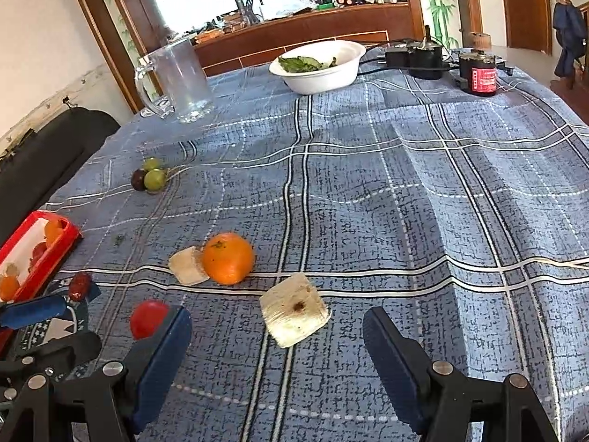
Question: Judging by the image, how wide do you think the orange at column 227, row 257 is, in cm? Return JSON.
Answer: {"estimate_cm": 3.5}

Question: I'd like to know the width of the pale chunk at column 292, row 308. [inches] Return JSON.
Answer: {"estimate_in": 1.2}

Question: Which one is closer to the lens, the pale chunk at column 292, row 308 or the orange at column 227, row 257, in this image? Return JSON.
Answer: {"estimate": "pale chunk"}

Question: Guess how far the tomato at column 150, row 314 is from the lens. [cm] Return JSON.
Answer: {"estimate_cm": 16.6}

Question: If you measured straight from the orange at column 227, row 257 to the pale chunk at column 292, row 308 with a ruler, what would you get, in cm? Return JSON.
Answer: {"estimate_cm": 6.5}

